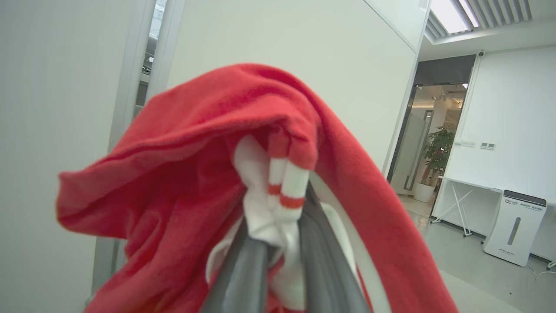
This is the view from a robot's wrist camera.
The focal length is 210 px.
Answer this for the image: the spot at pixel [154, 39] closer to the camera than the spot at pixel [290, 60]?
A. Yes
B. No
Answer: A.
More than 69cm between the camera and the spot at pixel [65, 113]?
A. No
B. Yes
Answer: A.
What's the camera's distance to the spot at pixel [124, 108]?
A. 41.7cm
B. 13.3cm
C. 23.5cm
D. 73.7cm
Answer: A.
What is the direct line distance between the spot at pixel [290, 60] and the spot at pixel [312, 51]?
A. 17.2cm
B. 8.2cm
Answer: B.
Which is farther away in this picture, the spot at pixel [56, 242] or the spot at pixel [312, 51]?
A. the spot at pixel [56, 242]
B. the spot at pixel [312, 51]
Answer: B.
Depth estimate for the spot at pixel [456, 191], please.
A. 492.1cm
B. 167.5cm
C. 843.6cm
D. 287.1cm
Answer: D.
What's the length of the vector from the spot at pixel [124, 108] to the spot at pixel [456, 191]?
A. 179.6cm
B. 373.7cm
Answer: B.
